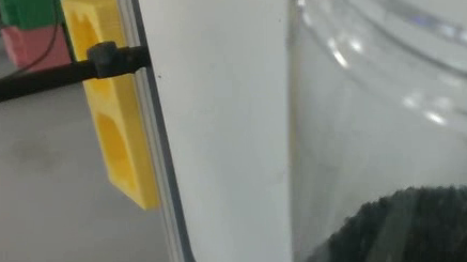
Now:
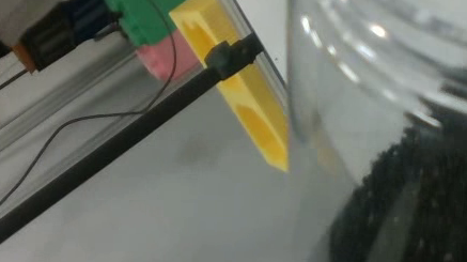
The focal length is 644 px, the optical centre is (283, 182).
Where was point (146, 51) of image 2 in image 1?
[14, 34]
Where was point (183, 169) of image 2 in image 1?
[12, 162]
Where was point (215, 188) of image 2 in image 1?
[41, 192]
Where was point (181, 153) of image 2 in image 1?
[15, 146]
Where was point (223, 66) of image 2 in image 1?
[103, 65]
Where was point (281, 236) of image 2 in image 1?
[96, 260]
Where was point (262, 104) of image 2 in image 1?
[126, 118]
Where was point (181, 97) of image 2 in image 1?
[47, 79]
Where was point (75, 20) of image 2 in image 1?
out of view
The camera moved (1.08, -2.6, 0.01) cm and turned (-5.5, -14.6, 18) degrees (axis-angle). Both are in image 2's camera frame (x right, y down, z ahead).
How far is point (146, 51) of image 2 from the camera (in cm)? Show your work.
In image 1: (14, 34)
Lens distortion: small
Corrected for the turn = (14, 34) rotated by (5.5, 14.6, -18) degrees = (147, 44)
Parallax in y = 44 − 51 = -7 px, too small to triangulate
Estimated depth ≈ 219.2 cm
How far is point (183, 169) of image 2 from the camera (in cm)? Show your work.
In image 1: (12, 162)
Lens distortion: small
Corrected for the turn = (12, 162) rotated by (5.5, 14.6, -18) degrees = (184, 159)
Parallax in y = 159 − 169 = -10 px
Pixels from centre = 159 − 182 = -23 px
Depth = (focal length × move down − pixels from centre × move ahead) / parallax = (644 × (-2.6) − (-23) × 0.01) / (-10) = (-1674.4 − (-0.23)) / (-10) = -1674.17 / (-10) = 167.4 cm
